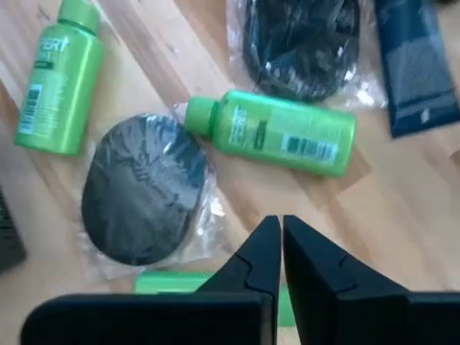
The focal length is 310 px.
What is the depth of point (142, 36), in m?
0.21
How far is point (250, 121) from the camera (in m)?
0.18
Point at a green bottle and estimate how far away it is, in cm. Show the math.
Position in the image: (286, 133)
Edges: (186, 112), (350, 147)
Size in pixels = sqrt((350 - 186)^2 + (147 - 112)^2) = 168 px
Actual size: about 9.8 cm
Distance from the camera = focal length * actual size / size in pixels = 310 * 9.8 / 168 = 18.1 cm
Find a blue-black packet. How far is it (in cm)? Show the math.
Position in the image: (423, 104)
Edges: (383, 69), (445, 60)
Size in pixels = sqrt((445 - 383)^2 + (69 - 60)^2) = 63 px
Actual size: about 3.7 cm
Distance from the camera = focal length * actual size / size in pixels = 310 * 3.7 / 63 = 18.2 cm
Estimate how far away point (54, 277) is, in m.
0.20
